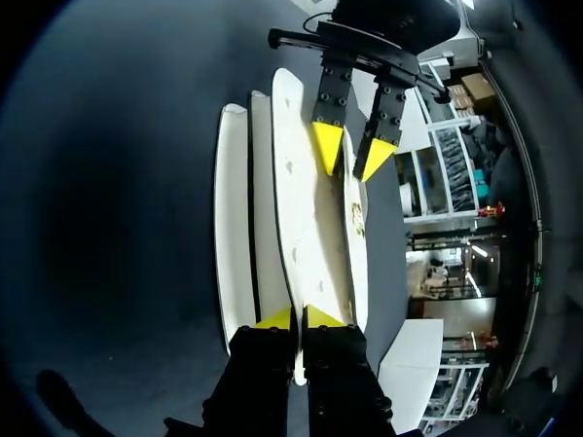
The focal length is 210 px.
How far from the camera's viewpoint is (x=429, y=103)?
215.2cm

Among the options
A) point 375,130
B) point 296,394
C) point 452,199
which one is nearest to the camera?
point 375,130

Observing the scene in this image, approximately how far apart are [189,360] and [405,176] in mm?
2981

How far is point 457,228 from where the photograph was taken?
6.403 feet

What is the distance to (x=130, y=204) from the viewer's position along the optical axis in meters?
0.090

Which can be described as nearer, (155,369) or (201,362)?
(155,369)

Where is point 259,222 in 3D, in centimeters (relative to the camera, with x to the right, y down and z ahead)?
(-2.1, 0.3, 13.6)

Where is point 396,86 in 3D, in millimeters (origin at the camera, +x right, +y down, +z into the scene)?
(81, -106, 122)

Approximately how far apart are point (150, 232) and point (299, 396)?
0.215 m

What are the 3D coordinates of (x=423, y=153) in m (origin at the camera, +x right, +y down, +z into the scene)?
(1.722, -0.884, 2.213)

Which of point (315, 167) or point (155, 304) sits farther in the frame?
point (315, 167)

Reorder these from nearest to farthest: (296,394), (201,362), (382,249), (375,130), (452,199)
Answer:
(201,362) → (375,130) → (296,394) → (382,249) → (452,199)

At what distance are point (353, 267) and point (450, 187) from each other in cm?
252.2

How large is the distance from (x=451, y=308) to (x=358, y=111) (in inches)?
144.94

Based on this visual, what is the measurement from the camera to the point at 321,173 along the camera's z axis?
0.476ft

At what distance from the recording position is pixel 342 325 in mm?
85

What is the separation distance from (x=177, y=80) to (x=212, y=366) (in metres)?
0.210

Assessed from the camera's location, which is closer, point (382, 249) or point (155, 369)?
point (155, 369)

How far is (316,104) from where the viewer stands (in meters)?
0.129

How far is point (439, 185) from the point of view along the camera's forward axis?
2.020 meters

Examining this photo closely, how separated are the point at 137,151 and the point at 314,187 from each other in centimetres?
11.7

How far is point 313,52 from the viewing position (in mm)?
301

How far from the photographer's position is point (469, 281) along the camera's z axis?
7.648ft
